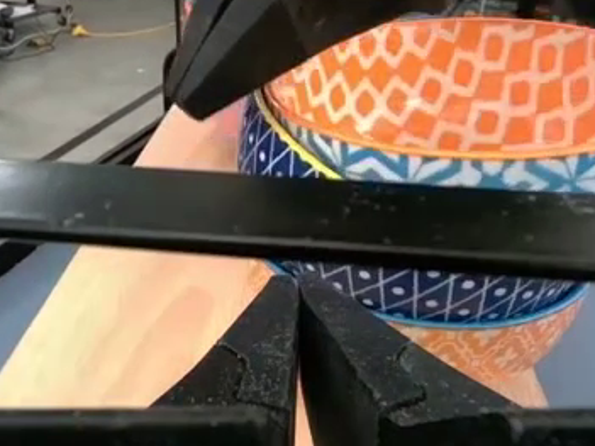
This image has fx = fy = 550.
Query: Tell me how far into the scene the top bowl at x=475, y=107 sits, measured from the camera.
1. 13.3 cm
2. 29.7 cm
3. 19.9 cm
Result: 3. 19.9 cm
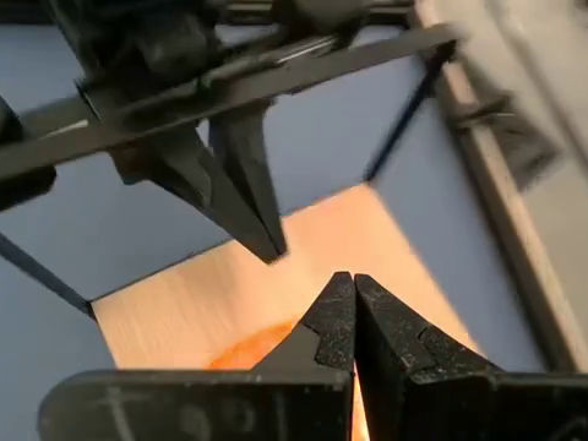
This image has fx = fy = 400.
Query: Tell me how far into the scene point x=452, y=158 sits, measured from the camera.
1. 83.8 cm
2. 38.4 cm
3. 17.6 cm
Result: 2. 38.4 cm
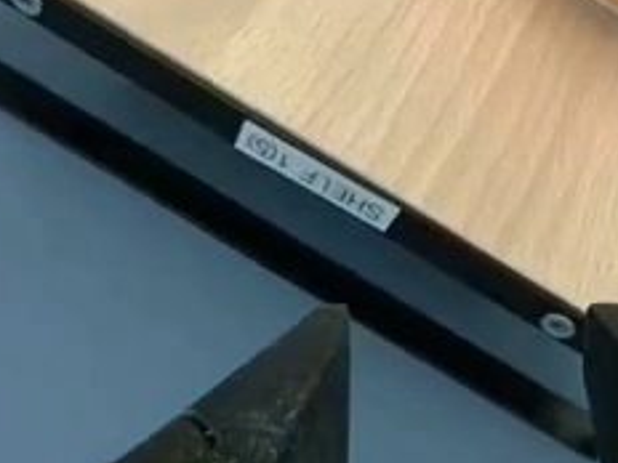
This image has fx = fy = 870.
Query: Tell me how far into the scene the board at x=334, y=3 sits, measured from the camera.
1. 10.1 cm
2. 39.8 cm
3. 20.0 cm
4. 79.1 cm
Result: 3. 20.0 cm
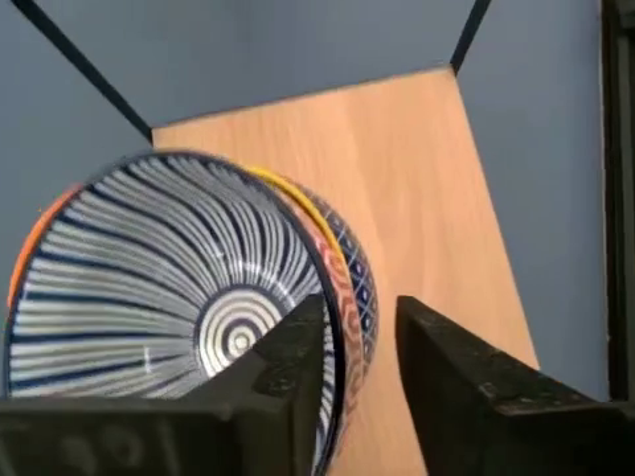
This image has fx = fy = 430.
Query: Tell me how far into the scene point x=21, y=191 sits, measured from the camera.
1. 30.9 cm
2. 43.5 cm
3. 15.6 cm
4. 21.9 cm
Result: 1. 30.9 cm
